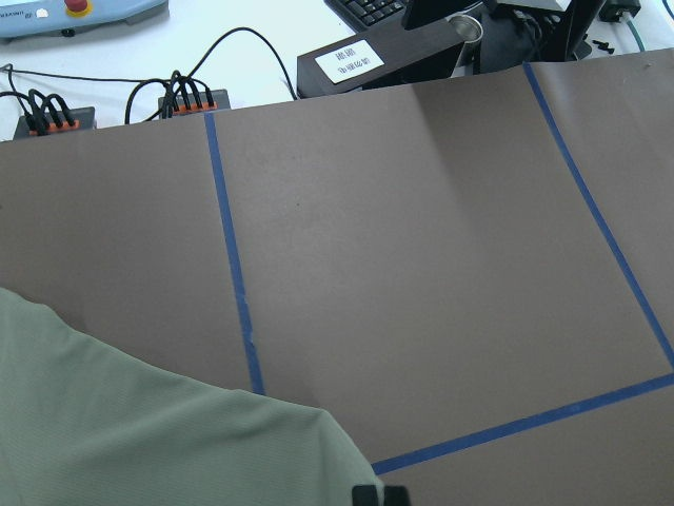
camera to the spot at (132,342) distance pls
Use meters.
Around 0.439 meters.
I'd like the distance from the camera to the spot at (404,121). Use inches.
22.5 inches from the camera.
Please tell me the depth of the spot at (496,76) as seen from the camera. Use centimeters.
Maybe 61.4 centimeters.
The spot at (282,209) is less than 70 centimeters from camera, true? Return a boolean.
True
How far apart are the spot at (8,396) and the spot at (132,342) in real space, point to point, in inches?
roughly 4.1 inches
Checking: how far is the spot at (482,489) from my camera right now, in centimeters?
41.6 centimeters.
